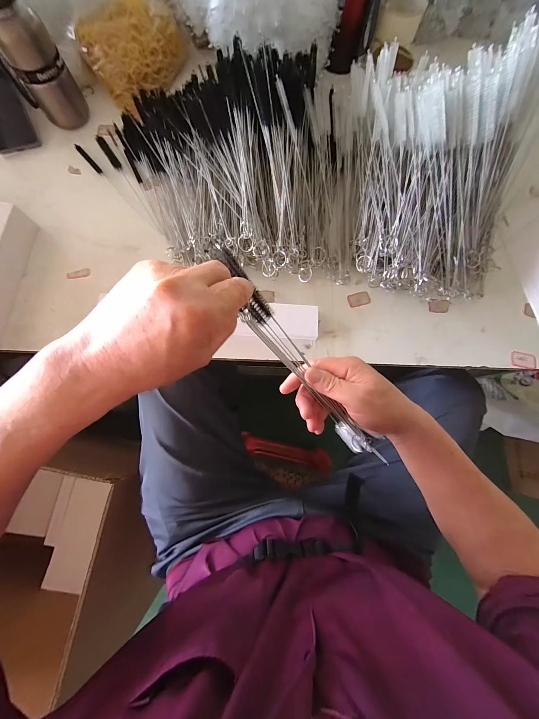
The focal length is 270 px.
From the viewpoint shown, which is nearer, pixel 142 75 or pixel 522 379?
pixel 142 75

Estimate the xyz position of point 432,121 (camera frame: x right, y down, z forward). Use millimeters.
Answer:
(234, -342, 385)

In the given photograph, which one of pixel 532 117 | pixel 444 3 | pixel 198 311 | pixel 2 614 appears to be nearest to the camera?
pixel 198 311

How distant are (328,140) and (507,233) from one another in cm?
33.7

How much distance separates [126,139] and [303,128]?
1.045 ft

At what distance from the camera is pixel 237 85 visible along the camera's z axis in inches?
15.83

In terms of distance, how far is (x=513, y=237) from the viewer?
443 millimetres

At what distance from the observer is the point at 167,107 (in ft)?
1.417

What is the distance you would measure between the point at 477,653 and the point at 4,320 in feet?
2.135

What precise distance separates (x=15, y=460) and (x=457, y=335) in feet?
1.769

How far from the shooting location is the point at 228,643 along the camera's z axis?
202 millimetres

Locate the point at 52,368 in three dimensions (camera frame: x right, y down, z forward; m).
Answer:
(-0.138, 0.006, 0.171)

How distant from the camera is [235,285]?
18.8 centimetres

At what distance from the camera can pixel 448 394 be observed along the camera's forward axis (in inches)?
18.81

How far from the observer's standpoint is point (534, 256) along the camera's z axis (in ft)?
1.436

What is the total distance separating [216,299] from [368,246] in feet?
1.124

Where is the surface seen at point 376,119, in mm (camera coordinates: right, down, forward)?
(167, -377, 421)

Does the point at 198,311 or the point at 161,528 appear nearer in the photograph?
the point at 198,311

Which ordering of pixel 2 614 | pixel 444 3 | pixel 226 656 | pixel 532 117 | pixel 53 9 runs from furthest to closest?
pixel 2 614 → pixel 444 3 → pixel 53 9 → pixel 532 117 → pixel 226 656

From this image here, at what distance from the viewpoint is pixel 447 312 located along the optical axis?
432mm

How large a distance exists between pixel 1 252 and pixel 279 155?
1.427 ft

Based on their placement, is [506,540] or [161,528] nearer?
[506,540]

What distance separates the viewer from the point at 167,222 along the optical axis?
0.454 meters
